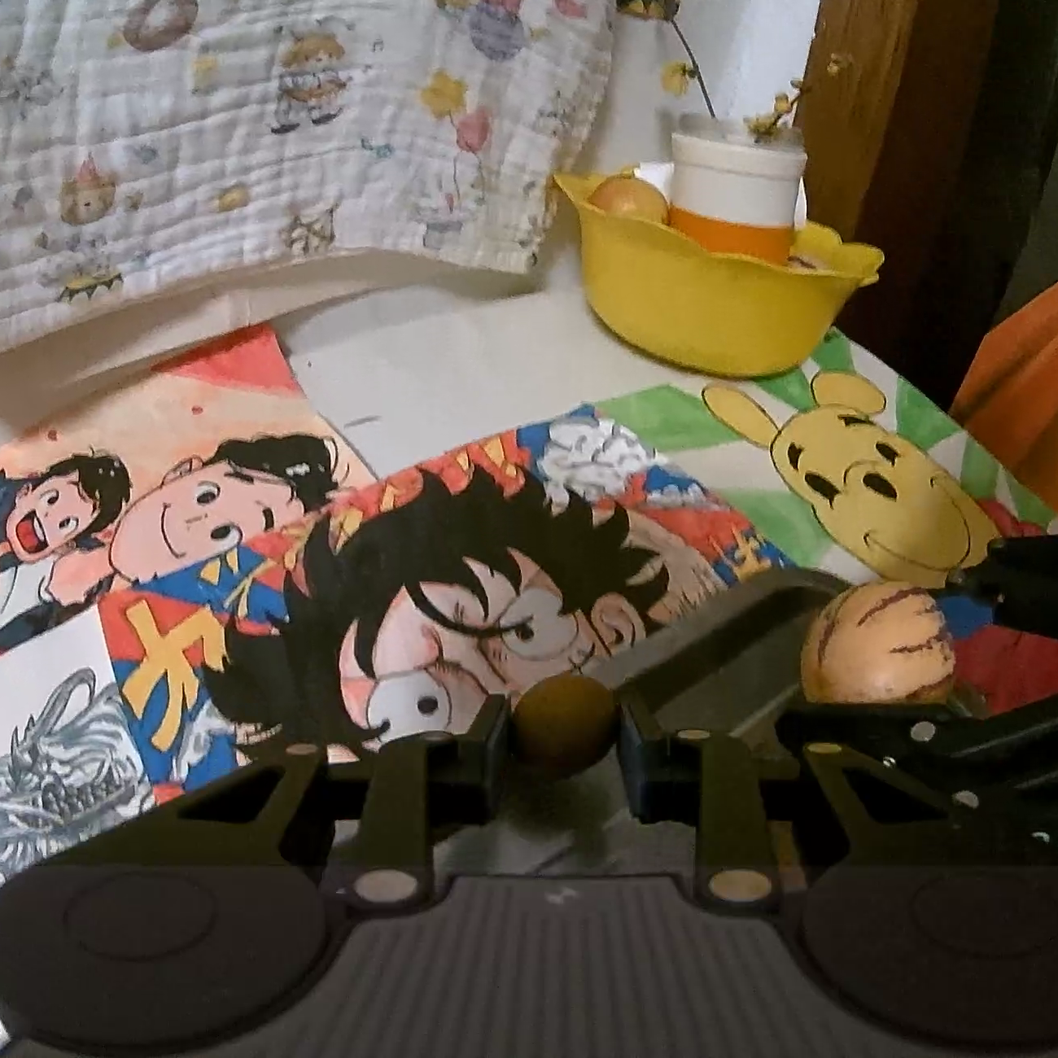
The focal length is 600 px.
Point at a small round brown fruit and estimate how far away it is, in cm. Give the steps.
Pixel: (562, 717)
Endpoints: (562, 675), (569, 776)
Apparent span = sqrt((569 - 562)**2 + (776 - 675)**2) = 101 px
Actual span ~ 2.5 cm
Distance from the camera = focal length * actual span / apparent span = 600 * 2.5 / 101 = 14.9 cm
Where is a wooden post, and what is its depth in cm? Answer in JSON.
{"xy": [867, 163], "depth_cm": 34.3}
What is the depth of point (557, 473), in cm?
28.5
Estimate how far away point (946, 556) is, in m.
0.288
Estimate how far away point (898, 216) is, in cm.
40.6
